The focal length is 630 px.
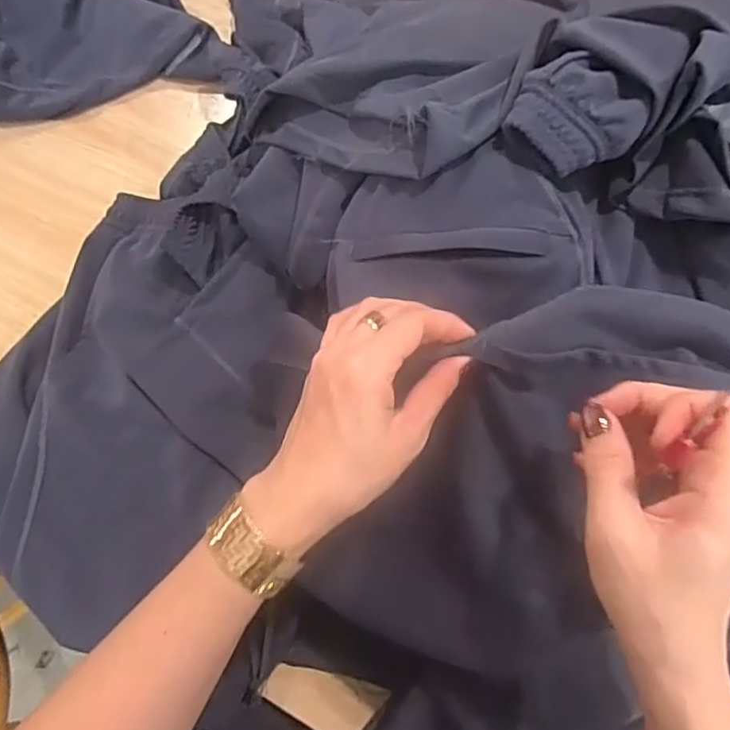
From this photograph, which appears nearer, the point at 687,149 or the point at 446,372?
the point at 446,372

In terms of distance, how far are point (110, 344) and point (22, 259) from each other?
15.4cm

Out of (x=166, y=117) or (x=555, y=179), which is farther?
(x=166, y=117)

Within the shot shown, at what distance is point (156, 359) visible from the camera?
1.683ft

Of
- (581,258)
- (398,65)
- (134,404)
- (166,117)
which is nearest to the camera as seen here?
(581,258)

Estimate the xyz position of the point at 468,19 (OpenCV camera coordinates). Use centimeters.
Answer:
(8.3, -28.4, 49.5)

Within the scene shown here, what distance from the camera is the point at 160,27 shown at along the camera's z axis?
26.57 inches

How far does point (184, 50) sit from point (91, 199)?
0.669 feet

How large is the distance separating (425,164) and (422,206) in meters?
0.03

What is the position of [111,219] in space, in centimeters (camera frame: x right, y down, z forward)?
(-23.5, -13.7, 56.5)

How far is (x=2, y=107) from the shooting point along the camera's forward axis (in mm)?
644

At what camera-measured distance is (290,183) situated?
0.47 meters

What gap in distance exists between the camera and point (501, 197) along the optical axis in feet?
1.32

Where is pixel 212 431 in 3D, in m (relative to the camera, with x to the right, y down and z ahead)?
(-0.121, 0.049, 0.497)

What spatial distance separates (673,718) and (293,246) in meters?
0.36

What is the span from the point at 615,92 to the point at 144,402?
0.41 m

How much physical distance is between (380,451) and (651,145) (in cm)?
27.9

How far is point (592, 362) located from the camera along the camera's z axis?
0.34 m

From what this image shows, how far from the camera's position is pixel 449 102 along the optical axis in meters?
0.41

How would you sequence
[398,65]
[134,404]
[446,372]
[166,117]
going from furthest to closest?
1. [166,117]
2. [134,404]
3. [398,65]
4. [446,372]

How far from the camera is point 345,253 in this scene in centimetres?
44.4

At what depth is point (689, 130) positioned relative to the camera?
1.338 feet

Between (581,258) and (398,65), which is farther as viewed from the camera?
(398,65)
